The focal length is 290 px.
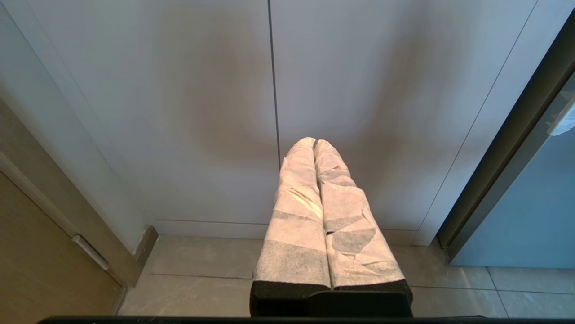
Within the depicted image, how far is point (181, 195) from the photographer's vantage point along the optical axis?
95.1cm

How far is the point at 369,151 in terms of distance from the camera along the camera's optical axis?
762mm

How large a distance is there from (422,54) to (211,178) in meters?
0.639

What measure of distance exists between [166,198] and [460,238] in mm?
967

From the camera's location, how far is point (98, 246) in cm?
80.8

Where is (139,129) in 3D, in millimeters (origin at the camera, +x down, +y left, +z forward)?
(-95, 380, 746)

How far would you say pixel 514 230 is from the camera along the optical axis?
829 millimetres

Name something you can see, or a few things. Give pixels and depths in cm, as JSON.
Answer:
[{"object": "cabinet doors", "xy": [270, 90], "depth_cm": 65.1}]

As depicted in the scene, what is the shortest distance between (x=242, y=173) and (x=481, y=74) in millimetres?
630

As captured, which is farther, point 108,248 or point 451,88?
point 108,248

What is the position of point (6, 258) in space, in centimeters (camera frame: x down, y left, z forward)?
(18.4, 55.9, 57.4)

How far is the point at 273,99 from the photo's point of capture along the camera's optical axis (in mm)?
666

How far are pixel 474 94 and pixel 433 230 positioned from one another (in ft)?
1.773

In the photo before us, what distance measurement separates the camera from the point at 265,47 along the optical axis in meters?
0.578

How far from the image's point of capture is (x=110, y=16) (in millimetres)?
542

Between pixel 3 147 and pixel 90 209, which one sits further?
pixel 90 209

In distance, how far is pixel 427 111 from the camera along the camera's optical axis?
66.3cm
